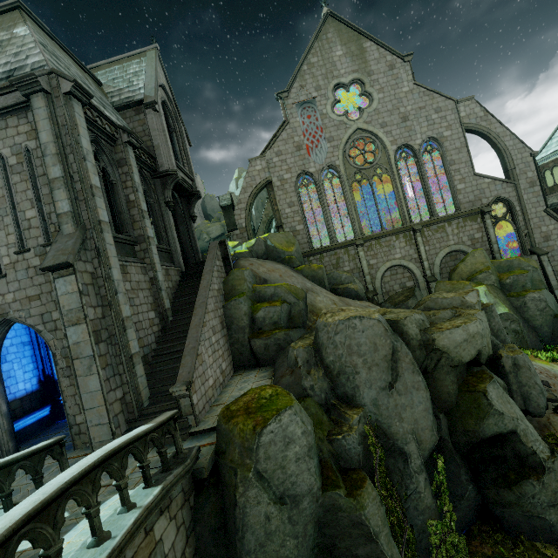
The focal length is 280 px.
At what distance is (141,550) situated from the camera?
185 inches

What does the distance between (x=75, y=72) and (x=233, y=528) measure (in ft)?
62.8

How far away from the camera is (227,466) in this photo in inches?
262

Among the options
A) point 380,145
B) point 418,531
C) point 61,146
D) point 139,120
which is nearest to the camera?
point 418,531

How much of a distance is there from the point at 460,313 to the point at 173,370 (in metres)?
11.8

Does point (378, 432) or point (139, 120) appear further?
point (139, 120)

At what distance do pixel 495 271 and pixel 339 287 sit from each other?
1186 cm

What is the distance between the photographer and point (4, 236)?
9883 mm

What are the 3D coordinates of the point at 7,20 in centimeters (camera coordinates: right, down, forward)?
(-1183, -1126, 1216)

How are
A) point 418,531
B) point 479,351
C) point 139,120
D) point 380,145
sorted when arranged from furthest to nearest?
1. point 380,145
2. point 139,120
3. point 479,351
4. point 418,531

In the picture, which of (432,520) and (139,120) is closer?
(432,520)

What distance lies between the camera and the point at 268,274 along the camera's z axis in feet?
57.9

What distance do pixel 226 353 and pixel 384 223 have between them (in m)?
39.4

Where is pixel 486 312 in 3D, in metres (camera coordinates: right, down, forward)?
(9.79, 1.59, 13.19)

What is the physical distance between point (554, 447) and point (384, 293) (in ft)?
47.2

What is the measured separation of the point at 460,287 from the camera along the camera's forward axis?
20188 mm

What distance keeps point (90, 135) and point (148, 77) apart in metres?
8.65

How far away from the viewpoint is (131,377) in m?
9.37

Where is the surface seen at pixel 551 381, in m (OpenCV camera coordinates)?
(13.49, 5.07, 13.81)

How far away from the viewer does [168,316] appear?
12859mm

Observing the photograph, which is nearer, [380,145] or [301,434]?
[301,434]

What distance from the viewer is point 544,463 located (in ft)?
28.4

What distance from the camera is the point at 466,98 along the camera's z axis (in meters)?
23.5
